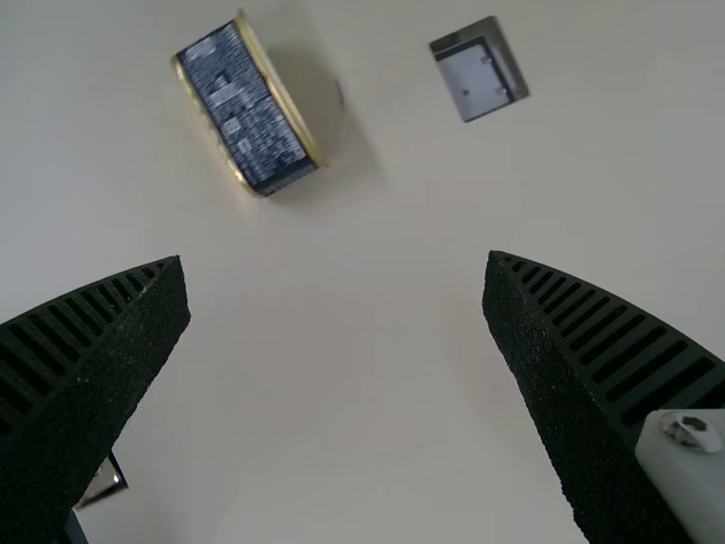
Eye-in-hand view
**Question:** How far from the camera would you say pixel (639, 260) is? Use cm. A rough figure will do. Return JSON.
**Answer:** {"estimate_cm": 32}

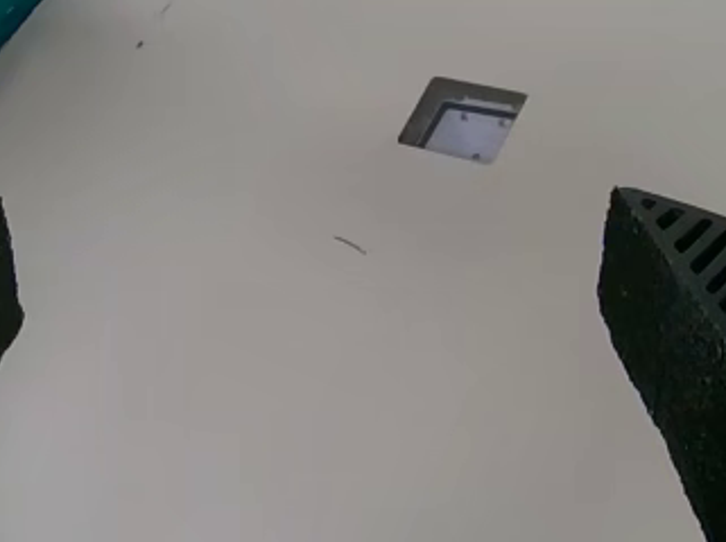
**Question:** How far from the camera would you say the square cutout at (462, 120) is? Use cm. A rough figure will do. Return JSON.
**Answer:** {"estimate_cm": 51}

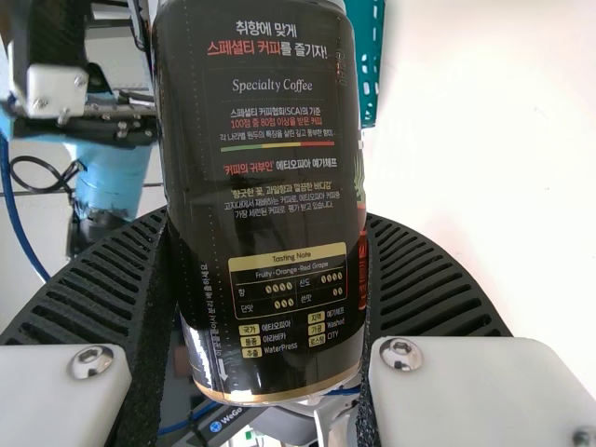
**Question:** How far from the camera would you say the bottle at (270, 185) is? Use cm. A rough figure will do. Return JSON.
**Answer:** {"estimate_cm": 9}

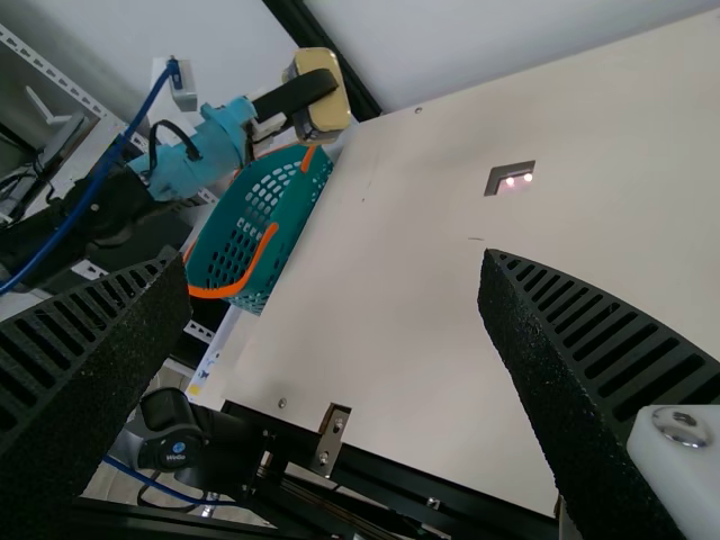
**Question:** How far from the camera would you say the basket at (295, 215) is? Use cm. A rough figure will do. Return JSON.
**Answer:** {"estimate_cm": 83}

